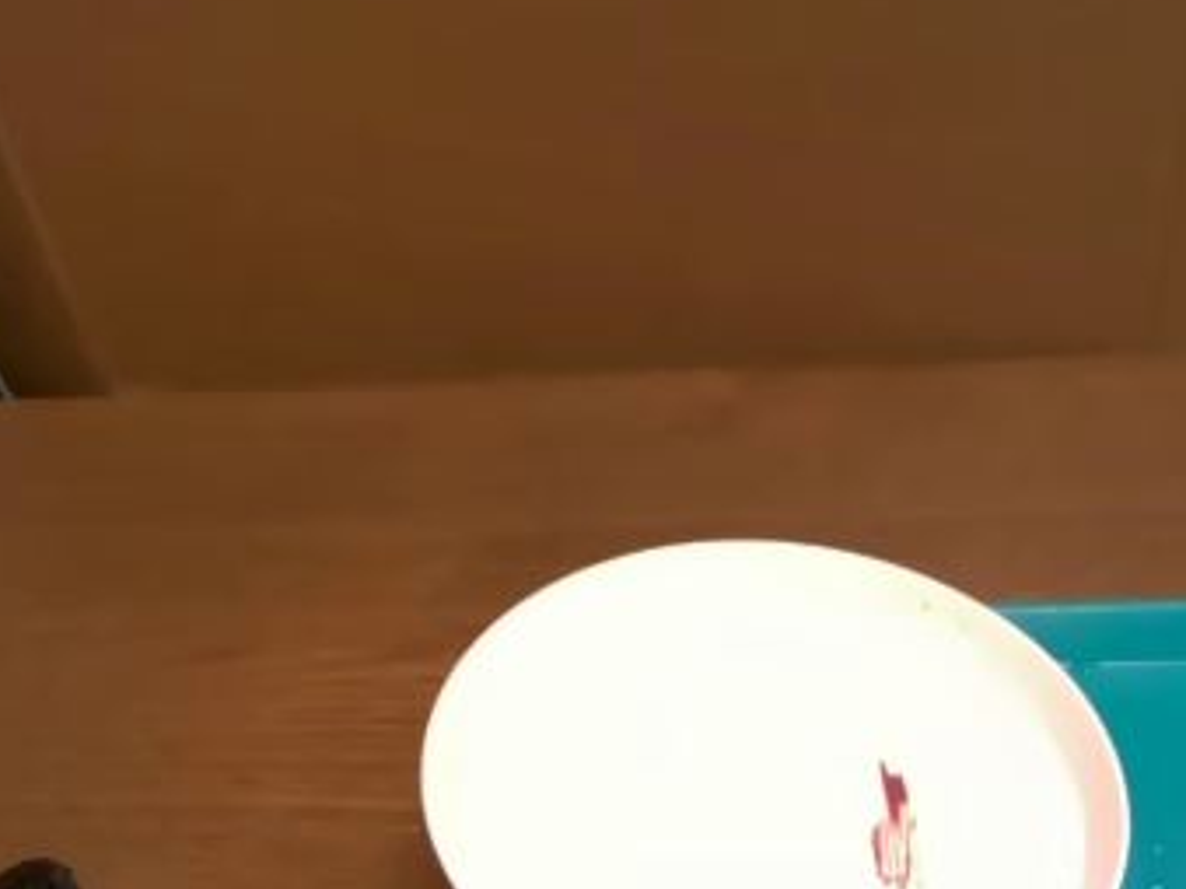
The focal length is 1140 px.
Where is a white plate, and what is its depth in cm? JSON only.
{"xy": [701, 705], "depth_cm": 34.4}
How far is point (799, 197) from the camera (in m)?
0.577
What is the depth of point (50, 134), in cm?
65.3
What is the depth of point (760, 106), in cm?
55.5
